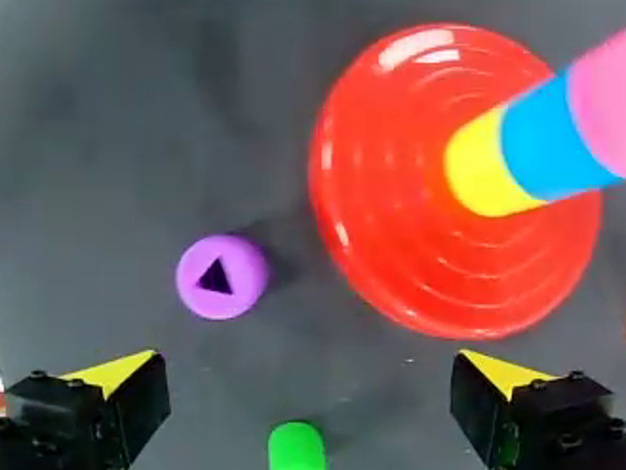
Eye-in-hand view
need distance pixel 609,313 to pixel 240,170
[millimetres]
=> 244 mm
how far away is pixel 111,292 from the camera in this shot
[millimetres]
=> 190 mm
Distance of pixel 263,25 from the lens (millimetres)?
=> 200 mm
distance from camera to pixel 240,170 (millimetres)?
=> 196 mm
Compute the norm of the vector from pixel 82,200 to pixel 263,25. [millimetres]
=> 137 mm
